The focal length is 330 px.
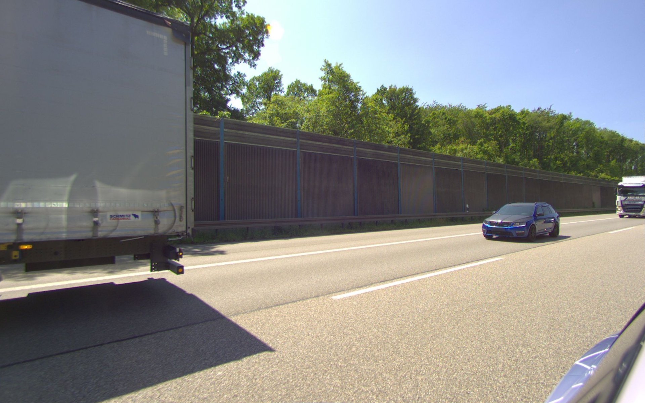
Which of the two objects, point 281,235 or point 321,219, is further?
point 321,219

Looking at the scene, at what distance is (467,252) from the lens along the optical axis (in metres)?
9.78

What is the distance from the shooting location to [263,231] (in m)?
14.7

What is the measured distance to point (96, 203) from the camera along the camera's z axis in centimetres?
415

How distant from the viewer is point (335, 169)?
719 inches

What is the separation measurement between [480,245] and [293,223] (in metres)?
7.55

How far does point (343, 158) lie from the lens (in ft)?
61.3

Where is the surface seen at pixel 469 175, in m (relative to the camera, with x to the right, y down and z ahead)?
(12.34, -1.72, 27.13)

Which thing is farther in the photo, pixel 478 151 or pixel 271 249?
pixel 478 151

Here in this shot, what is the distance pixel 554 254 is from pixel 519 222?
11.7ft

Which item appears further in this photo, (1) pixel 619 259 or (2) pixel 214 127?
(2) pixel 214 127

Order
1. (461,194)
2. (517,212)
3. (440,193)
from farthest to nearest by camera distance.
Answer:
(461,194), (440,193), (517,212)

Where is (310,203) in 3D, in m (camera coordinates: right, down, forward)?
(-0.38, 0.27, 17.13)

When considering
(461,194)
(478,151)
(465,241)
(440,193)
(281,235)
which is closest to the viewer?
(465,241)

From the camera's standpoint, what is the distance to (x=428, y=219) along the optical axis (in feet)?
70.1

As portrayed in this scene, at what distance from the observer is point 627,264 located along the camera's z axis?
7.81 metres

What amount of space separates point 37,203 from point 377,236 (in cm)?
1172

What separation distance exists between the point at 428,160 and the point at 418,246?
46.6ft

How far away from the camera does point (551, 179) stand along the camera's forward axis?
38198 mm

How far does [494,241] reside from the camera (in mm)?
12024

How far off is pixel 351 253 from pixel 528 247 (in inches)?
235

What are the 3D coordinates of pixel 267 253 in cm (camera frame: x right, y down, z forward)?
(-144, 153, 946)

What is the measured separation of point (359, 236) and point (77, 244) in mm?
10969
